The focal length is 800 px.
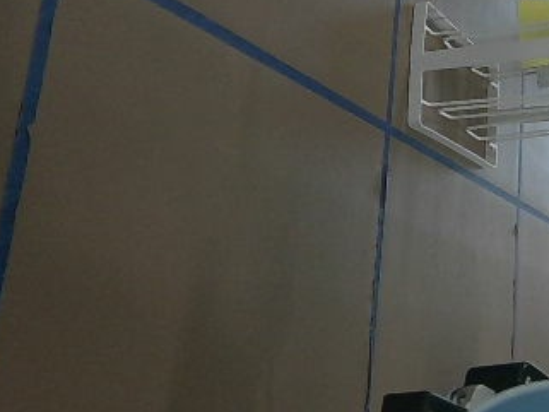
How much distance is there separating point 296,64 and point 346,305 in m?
0.208

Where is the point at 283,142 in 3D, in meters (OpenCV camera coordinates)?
(0.006, -0.048, 0.598)

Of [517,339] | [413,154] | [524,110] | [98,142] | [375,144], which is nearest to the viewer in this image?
[98,142]

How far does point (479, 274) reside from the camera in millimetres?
939

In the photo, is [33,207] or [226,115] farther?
[226,115]

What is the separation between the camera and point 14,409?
40.8 centimetres

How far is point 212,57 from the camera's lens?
0.529m

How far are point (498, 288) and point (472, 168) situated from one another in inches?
6.72

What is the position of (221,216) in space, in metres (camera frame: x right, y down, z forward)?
(-0.035, 0.007, 0.539)

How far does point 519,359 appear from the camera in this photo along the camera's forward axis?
1057 millimetres

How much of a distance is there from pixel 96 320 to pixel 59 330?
25 millimetres

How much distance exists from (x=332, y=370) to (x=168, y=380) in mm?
196

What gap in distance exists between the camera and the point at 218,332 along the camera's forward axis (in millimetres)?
537

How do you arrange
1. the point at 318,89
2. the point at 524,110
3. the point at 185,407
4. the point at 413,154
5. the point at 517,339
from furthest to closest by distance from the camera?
the point at 517,339 > the point at 524,110 > the point at 413,154 > the point at 318,89 > the point at 185,407

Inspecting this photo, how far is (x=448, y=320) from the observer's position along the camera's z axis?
86.3 cm

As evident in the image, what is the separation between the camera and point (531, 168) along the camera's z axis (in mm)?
1117

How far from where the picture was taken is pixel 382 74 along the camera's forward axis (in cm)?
73.5

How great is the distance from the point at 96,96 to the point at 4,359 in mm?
145

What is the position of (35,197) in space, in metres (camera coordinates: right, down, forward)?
(-0.121, -0.005, 0.415)

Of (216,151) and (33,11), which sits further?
(216,151)

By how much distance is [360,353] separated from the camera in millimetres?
696

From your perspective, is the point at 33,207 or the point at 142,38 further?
the point at 142,38

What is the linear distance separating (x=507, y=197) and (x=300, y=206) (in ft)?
1.638
